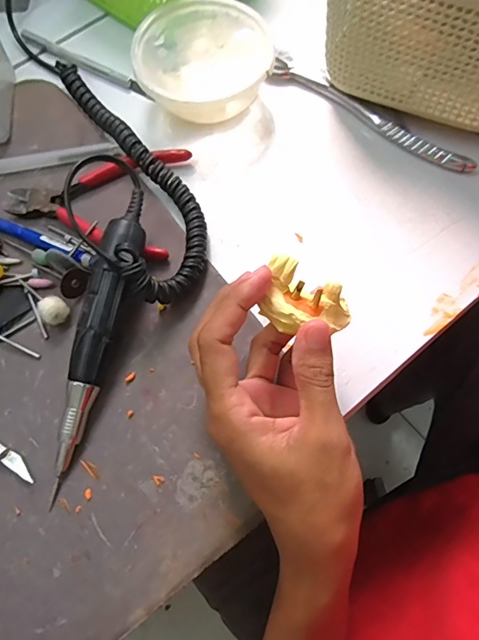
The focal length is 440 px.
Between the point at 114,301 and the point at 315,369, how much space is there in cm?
13.6

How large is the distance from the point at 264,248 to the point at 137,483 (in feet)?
0.58

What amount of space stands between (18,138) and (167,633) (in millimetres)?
960

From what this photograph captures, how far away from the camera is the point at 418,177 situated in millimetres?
329

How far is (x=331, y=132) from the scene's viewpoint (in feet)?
1.15

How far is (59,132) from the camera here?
0.36m

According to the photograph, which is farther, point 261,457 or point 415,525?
point 415,525

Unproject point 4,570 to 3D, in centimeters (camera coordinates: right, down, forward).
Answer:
(-13.1, 14.0, 24.7)

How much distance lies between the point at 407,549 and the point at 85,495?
0.30 meters

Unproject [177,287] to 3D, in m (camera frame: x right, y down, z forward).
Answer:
(-0.040, -0.020, 0.291)

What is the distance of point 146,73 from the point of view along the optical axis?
1.091 ft

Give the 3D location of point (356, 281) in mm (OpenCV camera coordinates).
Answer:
(83, -27, 307)

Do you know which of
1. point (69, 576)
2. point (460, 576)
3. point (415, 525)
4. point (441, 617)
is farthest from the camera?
point (415, 525)

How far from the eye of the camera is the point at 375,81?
1.059 feet

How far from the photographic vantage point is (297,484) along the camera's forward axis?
0.20 metres

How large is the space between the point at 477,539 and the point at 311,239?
302 millimetres

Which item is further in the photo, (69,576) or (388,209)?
(388,209)

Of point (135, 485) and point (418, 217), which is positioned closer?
point (135, 485)

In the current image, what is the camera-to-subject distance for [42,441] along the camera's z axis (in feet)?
0.90

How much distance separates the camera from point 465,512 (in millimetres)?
416

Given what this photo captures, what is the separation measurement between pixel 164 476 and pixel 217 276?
135mm

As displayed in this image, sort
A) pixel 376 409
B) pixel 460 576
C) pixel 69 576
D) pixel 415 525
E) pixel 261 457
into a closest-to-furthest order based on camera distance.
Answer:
pixel 261 457
pixel 69 576
pixel 460 576
pixel 415 525
pixel 376 409

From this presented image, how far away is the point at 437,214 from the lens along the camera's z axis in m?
0.32
